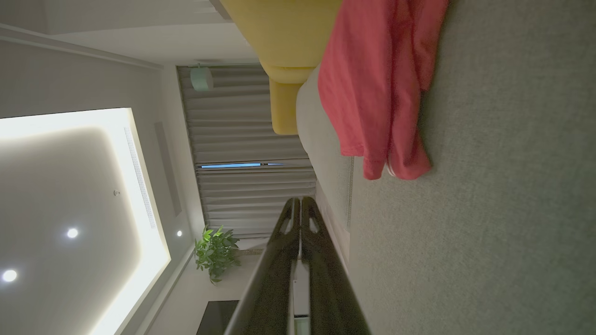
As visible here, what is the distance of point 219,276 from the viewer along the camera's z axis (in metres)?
3.385

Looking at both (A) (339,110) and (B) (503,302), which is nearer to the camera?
(B) (503,302)

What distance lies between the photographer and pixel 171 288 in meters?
3.167

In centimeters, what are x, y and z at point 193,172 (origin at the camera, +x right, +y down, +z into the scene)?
(-173.8, -22.6, 377.0)

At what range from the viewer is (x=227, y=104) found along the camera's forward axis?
3463mm

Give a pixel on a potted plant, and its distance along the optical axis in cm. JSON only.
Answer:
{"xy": [215, 251], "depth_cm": 330.2}

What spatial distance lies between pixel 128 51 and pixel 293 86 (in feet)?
5.505

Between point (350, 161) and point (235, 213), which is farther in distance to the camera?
point (235, 213)

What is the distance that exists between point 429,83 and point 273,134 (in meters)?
3.606

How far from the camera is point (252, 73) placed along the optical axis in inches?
131.23

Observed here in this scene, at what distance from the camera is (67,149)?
2.039m

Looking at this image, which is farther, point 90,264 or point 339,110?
point 90,264

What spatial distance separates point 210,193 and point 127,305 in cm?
193.1

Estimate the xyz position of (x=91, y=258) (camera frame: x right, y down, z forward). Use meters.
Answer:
(-2.128, 0.748, 2.285)

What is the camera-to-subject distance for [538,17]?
0.096 meters

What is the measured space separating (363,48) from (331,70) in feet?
0.187

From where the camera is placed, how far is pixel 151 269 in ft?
10.328

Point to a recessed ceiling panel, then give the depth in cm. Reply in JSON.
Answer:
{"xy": [70, 186], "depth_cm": 207.2}

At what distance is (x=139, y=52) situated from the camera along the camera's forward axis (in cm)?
224.9
